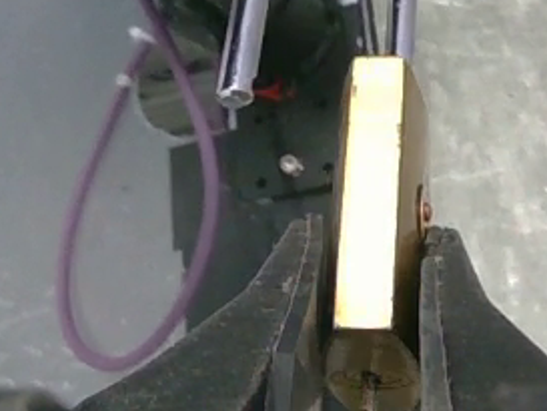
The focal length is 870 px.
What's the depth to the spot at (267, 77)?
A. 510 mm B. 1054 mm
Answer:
A.
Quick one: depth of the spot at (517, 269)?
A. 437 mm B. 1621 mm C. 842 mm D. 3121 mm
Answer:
A.
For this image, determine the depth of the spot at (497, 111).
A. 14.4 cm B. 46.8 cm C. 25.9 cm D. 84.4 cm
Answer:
B.
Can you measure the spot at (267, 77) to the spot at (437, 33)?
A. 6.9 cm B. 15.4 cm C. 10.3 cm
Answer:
C.
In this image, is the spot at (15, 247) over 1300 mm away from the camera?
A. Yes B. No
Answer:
B.
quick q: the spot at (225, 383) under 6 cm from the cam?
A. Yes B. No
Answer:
B.
